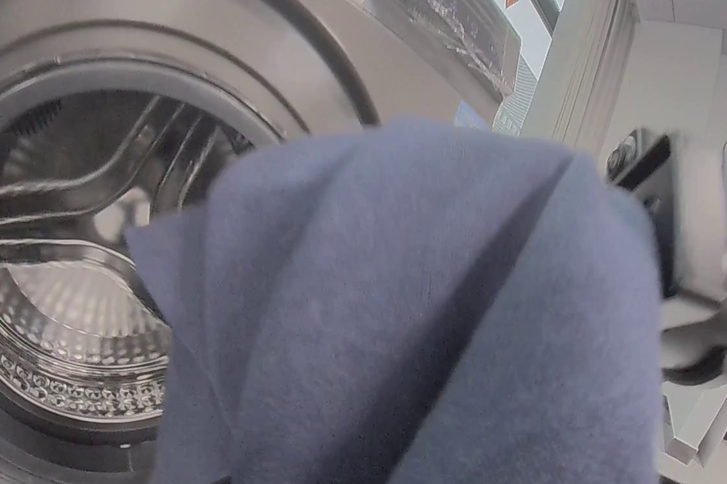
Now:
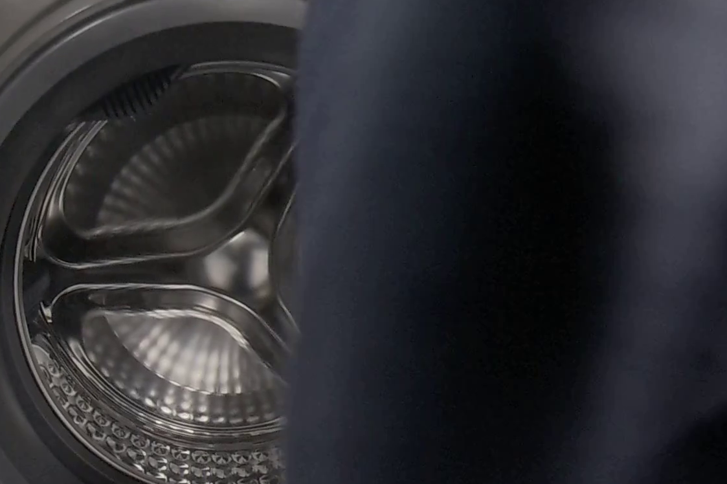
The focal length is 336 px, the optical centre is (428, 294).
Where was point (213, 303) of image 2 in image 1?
[102, 256]
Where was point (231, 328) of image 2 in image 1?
[117, 278]
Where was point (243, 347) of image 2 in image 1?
[128, 295]
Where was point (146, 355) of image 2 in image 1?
[42, 301]
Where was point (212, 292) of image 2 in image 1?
[100, 247]
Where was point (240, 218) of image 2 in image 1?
[127, 179]
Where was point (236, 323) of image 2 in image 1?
[122, 273]
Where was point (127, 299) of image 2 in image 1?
[26, 252]
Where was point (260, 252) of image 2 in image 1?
[143, 206]
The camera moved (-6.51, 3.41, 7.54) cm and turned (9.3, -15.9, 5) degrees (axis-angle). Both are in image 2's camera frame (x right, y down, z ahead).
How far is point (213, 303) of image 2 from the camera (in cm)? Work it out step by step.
Same point in image 1: (102, 256)
Lens distortion: too large to triangulate
Estimated depth ~ 36.3 cm
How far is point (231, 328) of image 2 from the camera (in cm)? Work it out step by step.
Same point in image 1: (117, 278)
Lens distortion: too large to triangulate
Estimated depth ~ 38.2 cm
